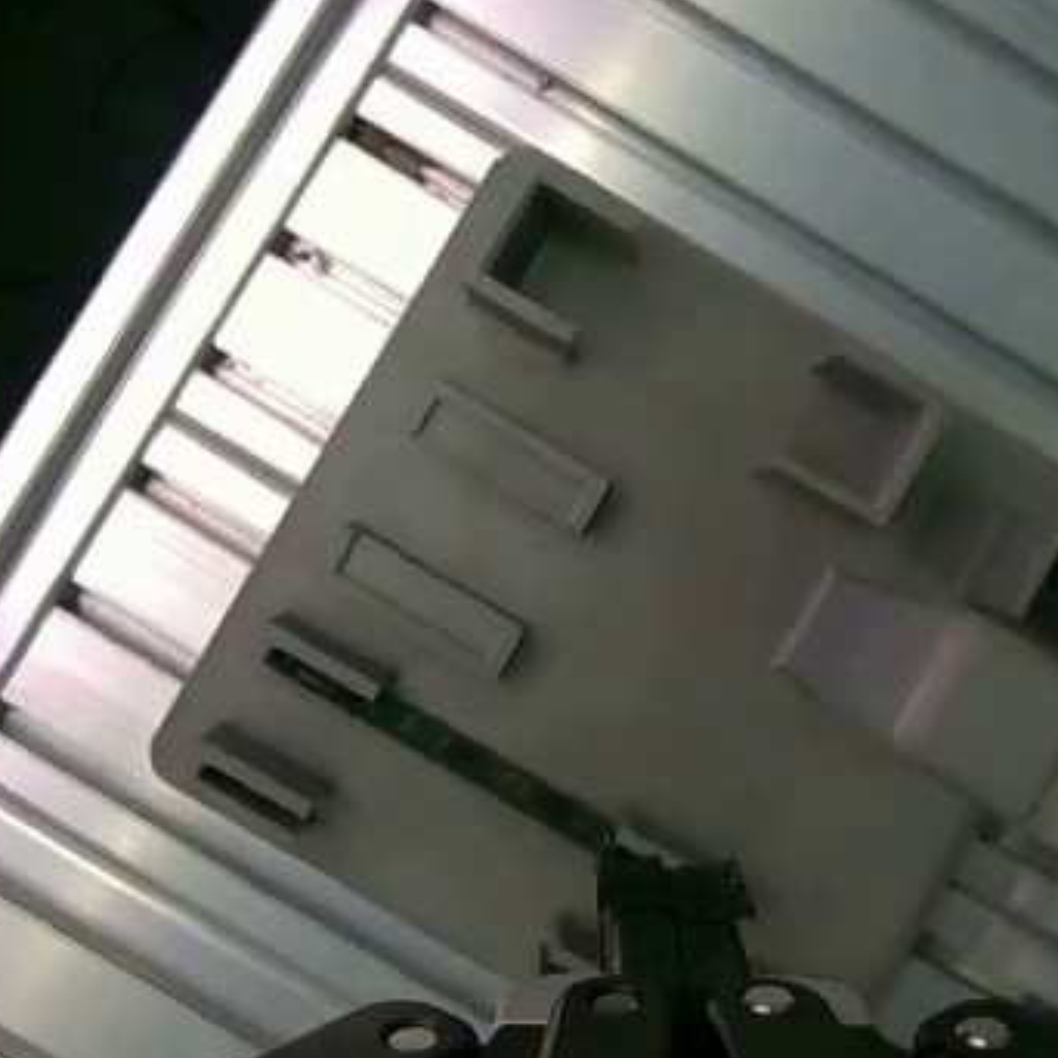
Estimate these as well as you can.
Query: Give me the depth of the grey moulded holder tray near (496, 660). Measure in inches.
Result: about 13.2 inches
Query: how wide the grey moulded holder tray near (496, 660) is in inches?
Result: about 8.5 inches
